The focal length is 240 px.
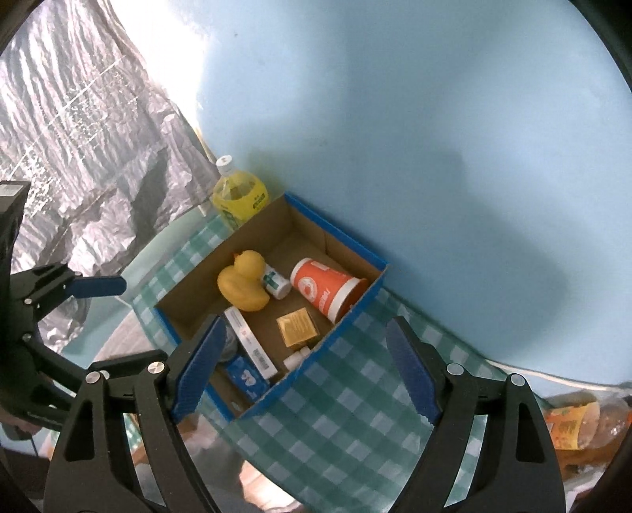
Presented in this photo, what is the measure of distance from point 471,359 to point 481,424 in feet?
0.489

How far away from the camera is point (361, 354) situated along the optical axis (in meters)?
0.406

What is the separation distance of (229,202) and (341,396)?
0.375 m

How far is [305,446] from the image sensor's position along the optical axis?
0.942 feet

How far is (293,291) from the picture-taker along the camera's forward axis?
0.438 metres

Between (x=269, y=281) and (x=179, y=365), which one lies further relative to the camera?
(x=269, y=281)

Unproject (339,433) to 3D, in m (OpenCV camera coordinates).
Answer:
(0.041, 0.265, 0.310)

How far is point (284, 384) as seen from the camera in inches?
11.86

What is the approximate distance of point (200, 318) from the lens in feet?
1.290

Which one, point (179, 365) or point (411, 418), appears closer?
point (179, 365)

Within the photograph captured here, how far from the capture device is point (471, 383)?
0.200ft

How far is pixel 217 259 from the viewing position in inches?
15.04

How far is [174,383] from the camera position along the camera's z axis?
2.42 inches

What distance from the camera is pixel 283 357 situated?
1.215 feet

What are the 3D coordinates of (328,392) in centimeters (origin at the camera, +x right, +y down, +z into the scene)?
(2.4, 20.7, 35.2)

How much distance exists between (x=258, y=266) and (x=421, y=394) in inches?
13.70

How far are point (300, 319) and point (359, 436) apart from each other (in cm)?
21.8

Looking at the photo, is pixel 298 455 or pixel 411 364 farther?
pixel 298 455

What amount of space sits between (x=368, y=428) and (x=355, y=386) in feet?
0.257

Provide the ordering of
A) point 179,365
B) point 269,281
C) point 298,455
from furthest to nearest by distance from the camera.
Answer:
point 269,281, point 298,455, point 179,365

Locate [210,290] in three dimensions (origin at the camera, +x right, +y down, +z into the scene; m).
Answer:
(-0.181, 0.046, 0.397)

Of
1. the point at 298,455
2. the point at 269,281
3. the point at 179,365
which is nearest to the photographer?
the point at 179,365

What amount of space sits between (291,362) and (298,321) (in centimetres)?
6.4
